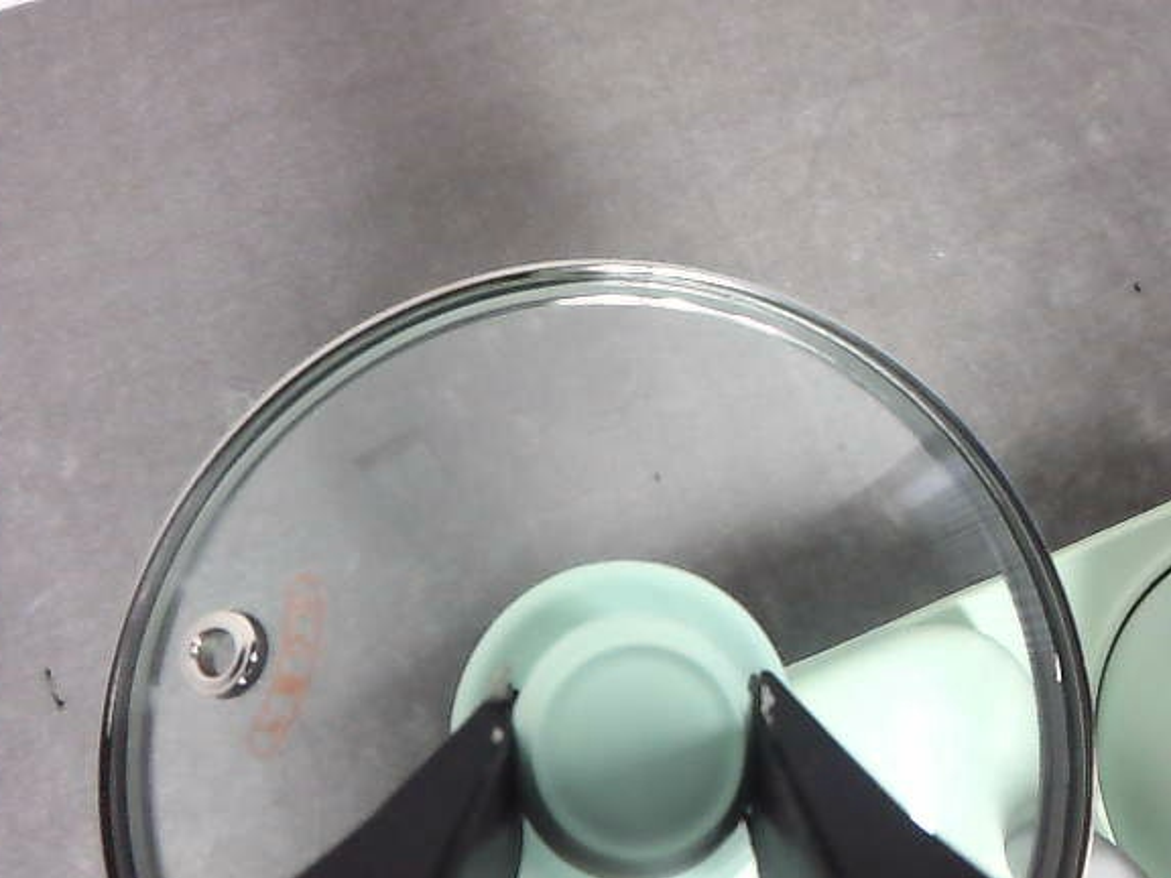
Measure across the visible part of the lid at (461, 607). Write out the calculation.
Real span ≈ 15.3 cm
Edges: (127, 621), (1055, 583)
Span in pixels = √((1055 − 127)² + (621 − 583)²) = 929 px
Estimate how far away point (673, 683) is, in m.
0.11
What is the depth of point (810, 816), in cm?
8.7
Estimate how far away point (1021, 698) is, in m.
0.27
